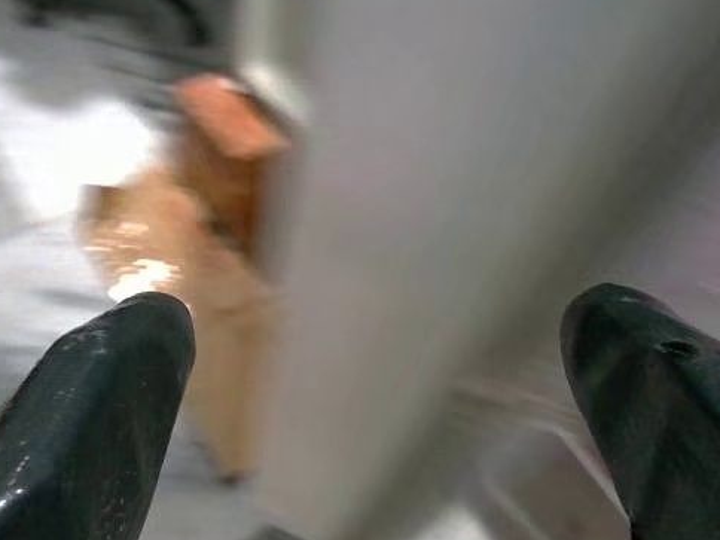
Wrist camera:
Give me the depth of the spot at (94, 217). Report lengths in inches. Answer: 38.4 inches
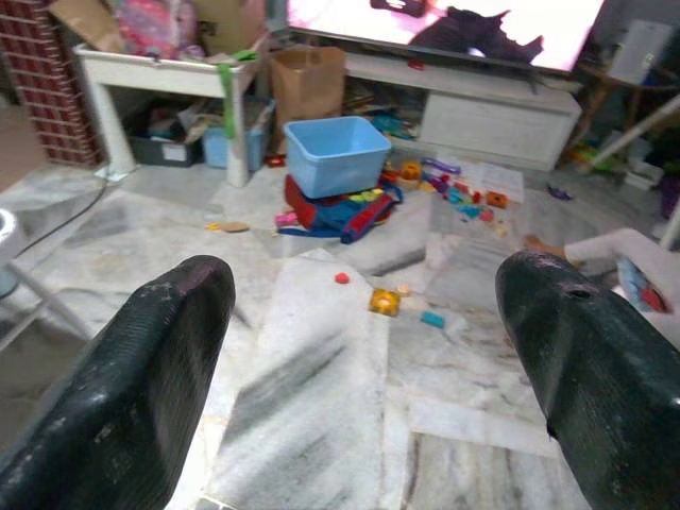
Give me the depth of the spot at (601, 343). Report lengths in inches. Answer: 2.6 inches
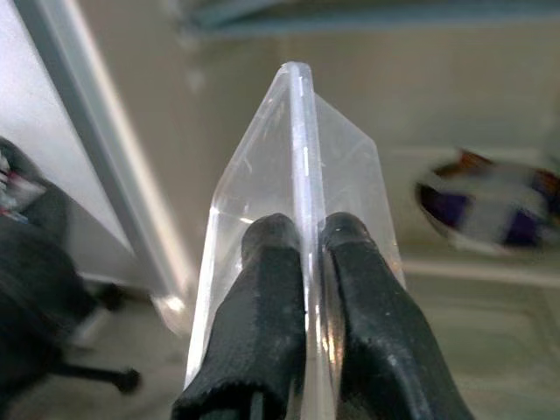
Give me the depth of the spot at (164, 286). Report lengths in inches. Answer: 11.4 inches
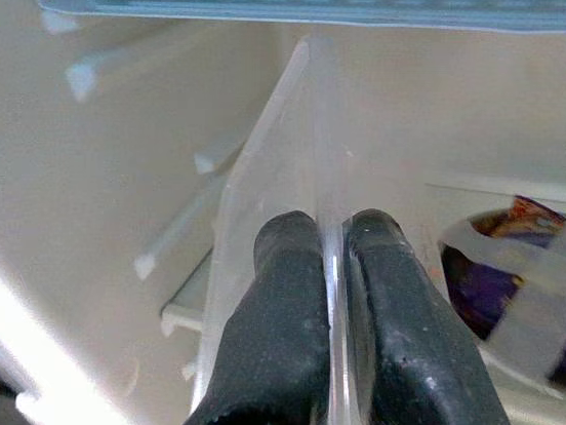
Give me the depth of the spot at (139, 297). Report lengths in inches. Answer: 11.4 inches
